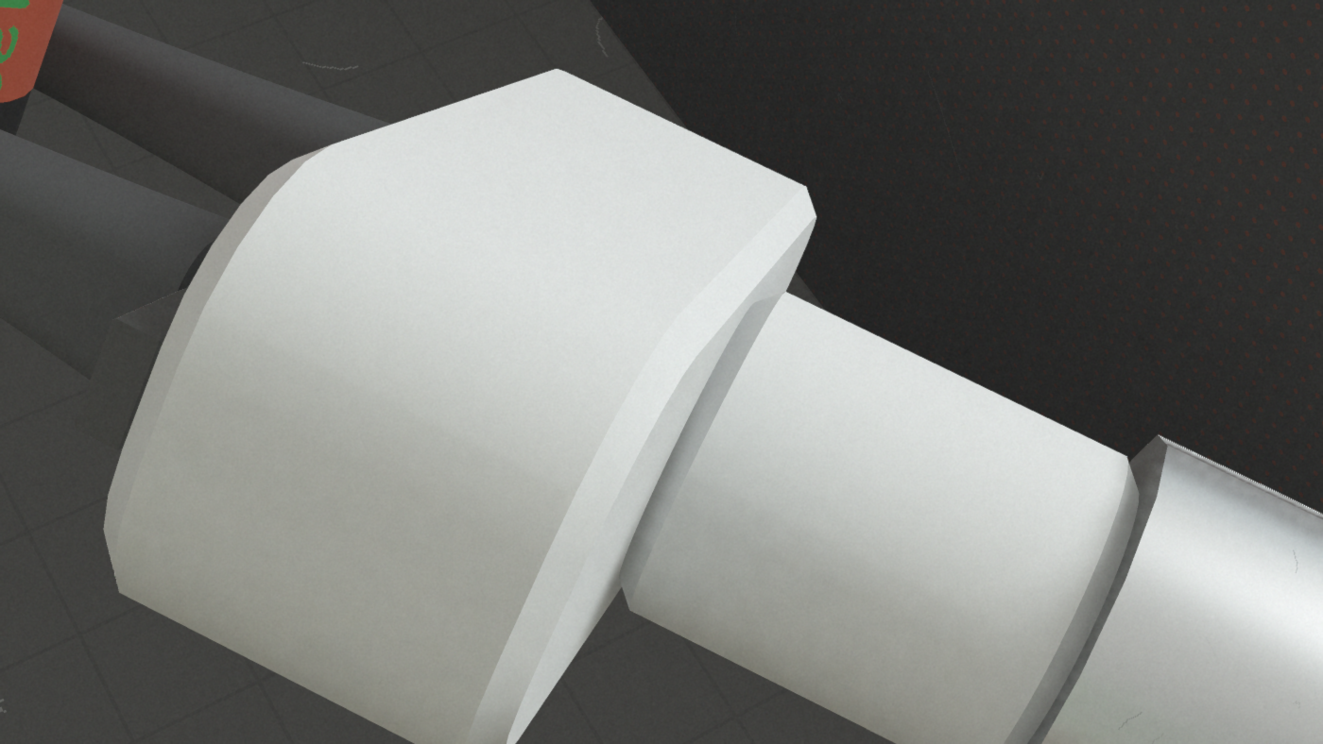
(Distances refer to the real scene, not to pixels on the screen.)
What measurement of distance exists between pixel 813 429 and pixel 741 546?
0.64 inches

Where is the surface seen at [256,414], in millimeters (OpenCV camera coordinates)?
(-40, 4, 206)

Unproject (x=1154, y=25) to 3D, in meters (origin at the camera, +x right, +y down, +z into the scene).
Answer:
(0.199, -0.140, 0.843)

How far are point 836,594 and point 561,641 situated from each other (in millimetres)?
39

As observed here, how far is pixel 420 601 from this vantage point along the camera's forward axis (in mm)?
207

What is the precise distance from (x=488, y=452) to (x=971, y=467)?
7.1 cm

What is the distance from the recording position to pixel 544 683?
0.756 feet

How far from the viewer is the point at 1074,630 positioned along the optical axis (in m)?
0.24

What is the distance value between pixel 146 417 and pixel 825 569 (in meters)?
0.08

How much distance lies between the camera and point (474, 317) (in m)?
0.21

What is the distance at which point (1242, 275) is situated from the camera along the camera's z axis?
0.86 meters

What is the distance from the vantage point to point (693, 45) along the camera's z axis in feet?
4.02

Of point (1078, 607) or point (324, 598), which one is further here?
point (1078, 607)

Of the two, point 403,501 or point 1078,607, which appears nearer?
point 403,501

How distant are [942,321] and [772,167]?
0.527 feet

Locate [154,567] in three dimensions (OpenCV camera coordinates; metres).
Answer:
(-0.052, 0.020, 0.215)

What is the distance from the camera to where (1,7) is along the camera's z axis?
269 millimetres

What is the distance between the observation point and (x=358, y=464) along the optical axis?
0.20m

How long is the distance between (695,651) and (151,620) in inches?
6.56

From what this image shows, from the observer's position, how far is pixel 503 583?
205mm
